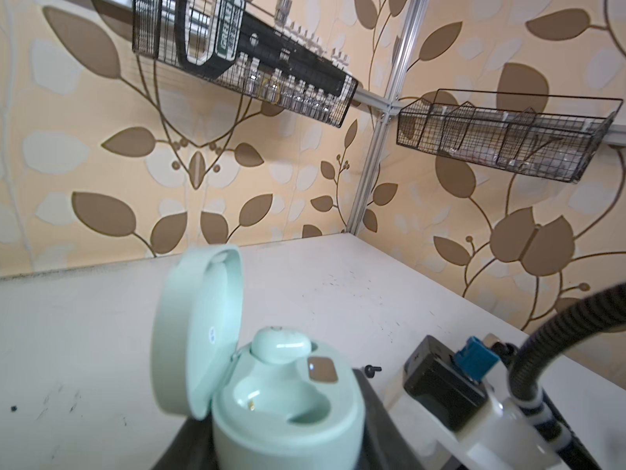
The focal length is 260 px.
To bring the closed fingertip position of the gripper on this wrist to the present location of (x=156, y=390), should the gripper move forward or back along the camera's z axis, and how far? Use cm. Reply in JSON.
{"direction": "back", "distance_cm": 4.2}

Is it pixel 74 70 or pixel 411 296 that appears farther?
pixel 411 296

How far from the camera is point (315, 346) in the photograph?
0.309 feet

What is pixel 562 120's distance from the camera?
1.963 ft

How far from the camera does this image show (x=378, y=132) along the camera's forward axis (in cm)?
90.2

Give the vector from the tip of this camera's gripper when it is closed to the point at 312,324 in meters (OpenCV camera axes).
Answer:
(0.006, 0.098, 0.376)

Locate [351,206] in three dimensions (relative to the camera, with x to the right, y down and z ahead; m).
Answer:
(0.135, -0.098, 0.979)

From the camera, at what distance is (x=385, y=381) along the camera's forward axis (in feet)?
1.30

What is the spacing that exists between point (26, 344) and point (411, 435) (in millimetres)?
433

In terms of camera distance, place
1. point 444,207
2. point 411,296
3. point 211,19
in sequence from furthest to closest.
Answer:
point 444,207 → point 411,296 → point 211,19

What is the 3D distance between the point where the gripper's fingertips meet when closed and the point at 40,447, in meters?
0.30

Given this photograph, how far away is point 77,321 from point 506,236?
90.4 cm

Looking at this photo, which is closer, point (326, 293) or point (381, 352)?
point (381, 352)

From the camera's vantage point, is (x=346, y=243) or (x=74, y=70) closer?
(x=74, y=70)

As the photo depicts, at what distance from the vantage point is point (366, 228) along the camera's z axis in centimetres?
99.9

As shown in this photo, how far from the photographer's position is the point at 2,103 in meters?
0.33

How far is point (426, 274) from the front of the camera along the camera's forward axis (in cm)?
85.4

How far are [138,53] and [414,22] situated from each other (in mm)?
782

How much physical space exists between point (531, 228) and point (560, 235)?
0.168 ft

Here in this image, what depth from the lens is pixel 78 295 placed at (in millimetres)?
381

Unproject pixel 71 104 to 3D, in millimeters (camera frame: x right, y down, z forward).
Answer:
(-380, -191, 375)

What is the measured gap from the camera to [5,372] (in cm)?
25.9

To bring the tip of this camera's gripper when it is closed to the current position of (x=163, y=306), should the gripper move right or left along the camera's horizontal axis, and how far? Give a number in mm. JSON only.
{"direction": "left", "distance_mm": 22}

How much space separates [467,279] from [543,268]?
162 millimetres

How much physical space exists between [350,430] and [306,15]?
2.391 ft

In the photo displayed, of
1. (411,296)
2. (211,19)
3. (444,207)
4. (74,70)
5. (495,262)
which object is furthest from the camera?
(444,207)

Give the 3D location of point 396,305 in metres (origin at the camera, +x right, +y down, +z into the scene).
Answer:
(0.182, 0.146, 0.600)
